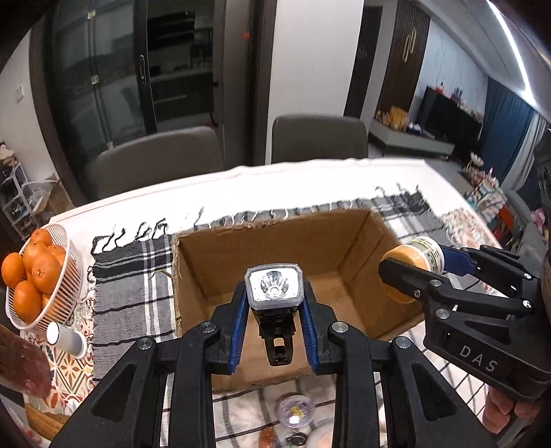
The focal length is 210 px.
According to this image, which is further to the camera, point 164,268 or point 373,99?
point 373,99

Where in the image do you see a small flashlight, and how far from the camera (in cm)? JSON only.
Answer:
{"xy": [273, 287], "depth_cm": 9.2}

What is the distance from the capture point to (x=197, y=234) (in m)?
0.195

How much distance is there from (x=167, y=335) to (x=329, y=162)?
0.588 metres

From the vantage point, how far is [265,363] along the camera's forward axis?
0.814 ft

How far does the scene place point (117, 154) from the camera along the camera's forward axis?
16.47 inches

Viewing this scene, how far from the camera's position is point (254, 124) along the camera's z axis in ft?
4.255

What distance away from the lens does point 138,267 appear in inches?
12.88

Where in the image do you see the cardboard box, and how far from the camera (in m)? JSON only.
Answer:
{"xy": [192, 261], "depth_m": 0.220}

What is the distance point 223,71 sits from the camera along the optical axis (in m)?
1.070

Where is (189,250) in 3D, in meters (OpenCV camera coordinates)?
(-0.087, 0.017, 0.207)

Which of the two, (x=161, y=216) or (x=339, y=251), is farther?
(x=161, y=216)

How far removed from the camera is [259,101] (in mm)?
1124

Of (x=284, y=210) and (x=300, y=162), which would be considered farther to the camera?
(x=300, y=162)

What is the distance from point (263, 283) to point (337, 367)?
4.8cm

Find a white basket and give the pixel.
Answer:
[73,255]

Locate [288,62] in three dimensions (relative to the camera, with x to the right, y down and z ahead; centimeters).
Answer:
(9.1, -103.2, 95.9)

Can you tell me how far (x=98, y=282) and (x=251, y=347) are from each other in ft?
1.023

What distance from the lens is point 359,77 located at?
2.219 m

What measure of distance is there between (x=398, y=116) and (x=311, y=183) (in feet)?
7.925
